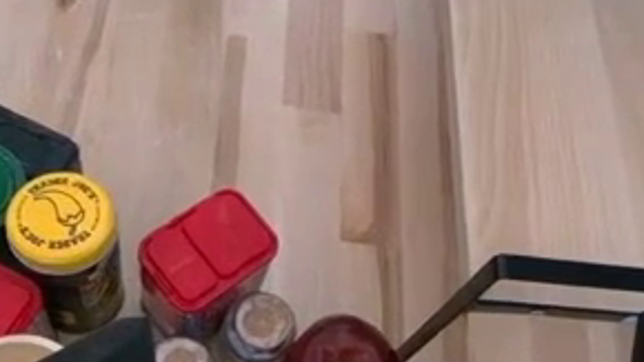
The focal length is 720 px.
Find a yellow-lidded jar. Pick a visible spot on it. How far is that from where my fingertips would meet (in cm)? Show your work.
Where the fingertips would meet: at (398, 351), depth ≈ 10.9 cm
Yellow-lidded jar: at (61, 220), depth ≈ 33.3 cm
Ahead = object depth - fingertip depth = 33.3 - 10.9 = 22.4 cm
Right of the fingertips ≈ -13.4 cm
Down from the fingertips ≈ -2.2 cm
Distance = √(ahead² + right² + down²) = √(22.4² + (-13.4)² + (-2.2)²) = 26.2 cm
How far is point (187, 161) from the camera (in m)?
0.482
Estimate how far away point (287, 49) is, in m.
0.537
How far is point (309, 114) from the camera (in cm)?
51.7
